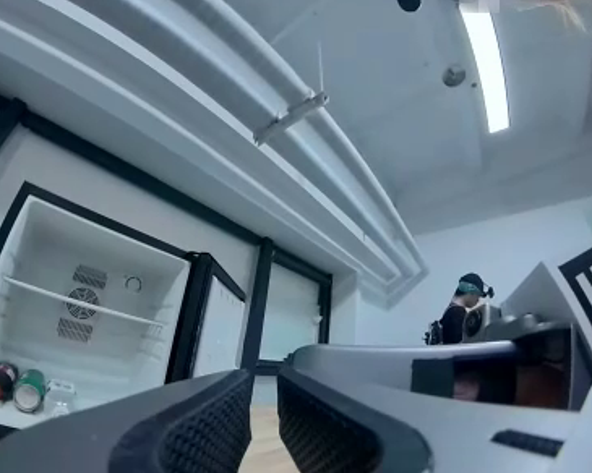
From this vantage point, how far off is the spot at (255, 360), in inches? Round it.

Close to 54 inches.

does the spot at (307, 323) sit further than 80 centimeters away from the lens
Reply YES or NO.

YES

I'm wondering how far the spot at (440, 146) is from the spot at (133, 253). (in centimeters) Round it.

Looks like 317 centimeters.

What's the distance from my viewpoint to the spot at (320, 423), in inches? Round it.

It's about 3 inches away.

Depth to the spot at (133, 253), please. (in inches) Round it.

Its depth is about 19 inches.

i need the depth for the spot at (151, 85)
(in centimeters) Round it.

I'd say 90 centimeters.

